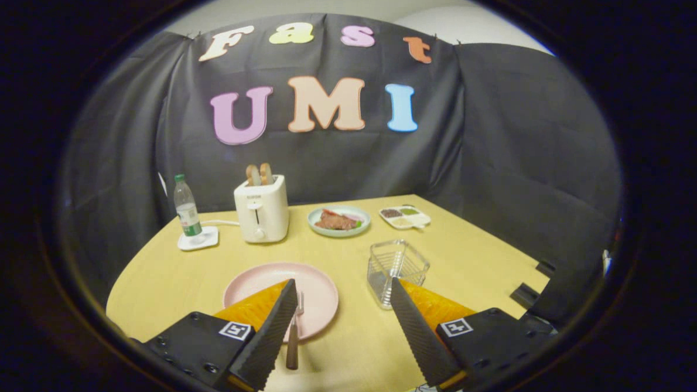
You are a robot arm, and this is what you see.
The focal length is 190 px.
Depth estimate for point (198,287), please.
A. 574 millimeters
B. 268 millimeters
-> B.
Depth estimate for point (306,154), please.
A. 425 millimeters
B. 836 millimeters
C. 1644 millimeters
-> B.
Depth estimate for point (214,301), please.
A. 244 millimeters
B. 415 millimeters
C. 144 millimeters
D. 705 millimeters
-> A.
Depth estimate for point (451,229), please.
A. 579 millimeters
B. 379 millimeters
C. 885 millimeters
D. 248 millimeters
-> A.
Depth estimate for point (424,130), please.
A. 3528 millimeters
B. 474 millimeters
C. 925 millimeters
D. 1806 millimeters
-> C.
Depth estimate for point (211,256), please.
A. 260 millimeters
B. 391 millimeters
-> B.
